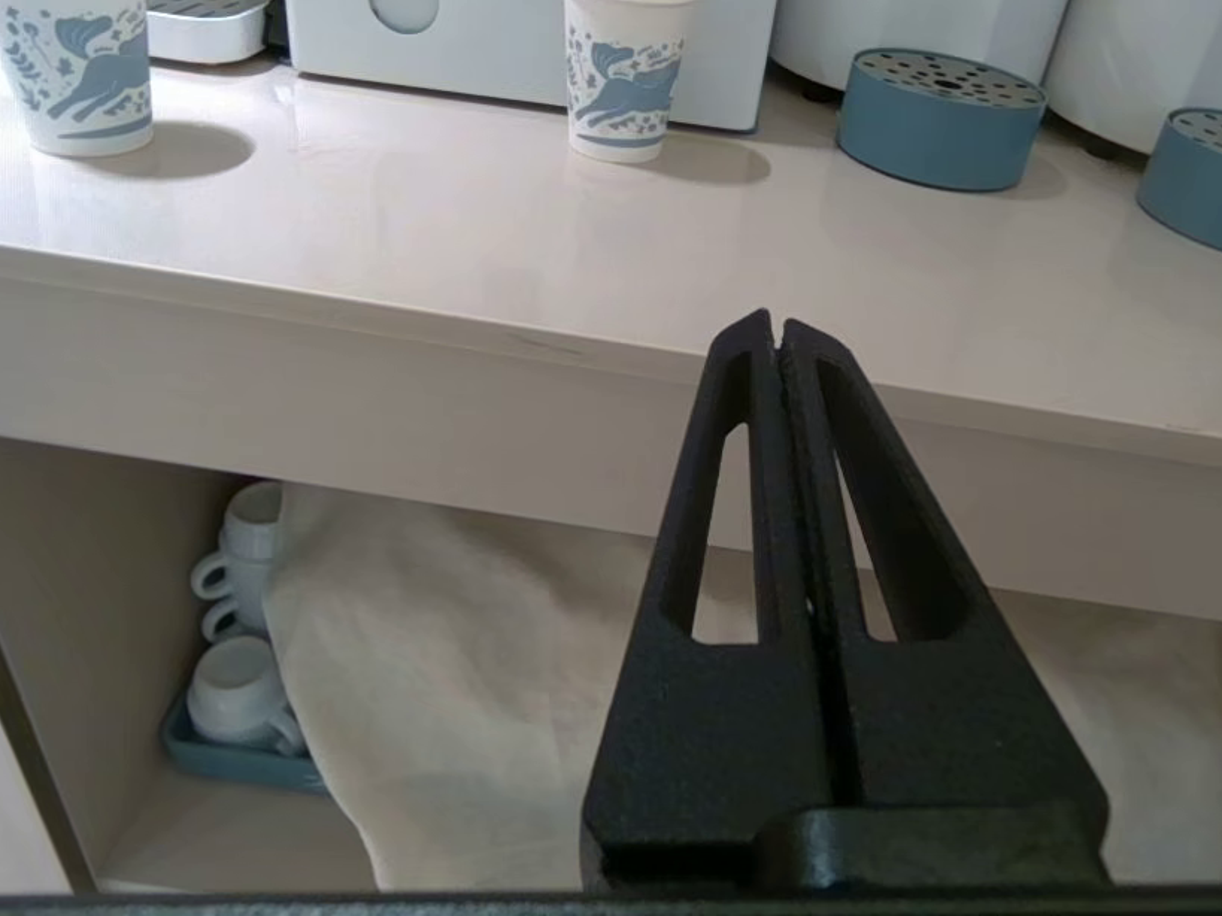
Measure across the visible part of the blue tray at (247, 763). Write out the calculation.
Physical size ≈ 11.2 cm
Edges: (165, 723), (303, 791)
Apparent size = √((303 − 165)² + (791 − 723)²) = 154 px
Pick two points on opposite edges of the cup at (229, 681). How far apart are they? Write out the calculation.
Physical size ≈ 8.0 cm
Edges: (216, 643), (253, 746)
Apparent size = √((253 − 216)² + (746 − 643)²) = 109 px
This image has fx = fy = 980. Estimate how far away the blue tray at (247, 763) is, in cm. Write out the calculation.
Depth = focal length × physical size ÷ apparent size = 980 × 11.2 ÷ 154 = 71.3 cm
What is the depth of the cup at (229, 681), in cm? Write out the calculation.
Depth = focal length × physical size ÷ apparent size = 980 × 8.0 ÷ 109 = 71.9 cm
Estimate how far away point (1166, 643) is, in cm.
68.7
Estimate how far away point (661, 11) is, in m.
0.49
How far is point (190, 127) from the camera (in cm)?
49.0
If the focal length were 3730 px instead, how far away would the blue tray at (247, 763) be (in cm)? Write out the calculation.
Depth = focal length × physical size ÷ apparent size = 3730 × 11.2 ÷ 154 = 271.3 cm
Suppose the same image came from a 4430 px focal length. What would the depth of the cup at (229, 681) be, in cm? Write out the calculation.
Depth = focal length × physical size ÷ apparent size = 4430 × 8.0 ÷ 109 = 325.1 cm
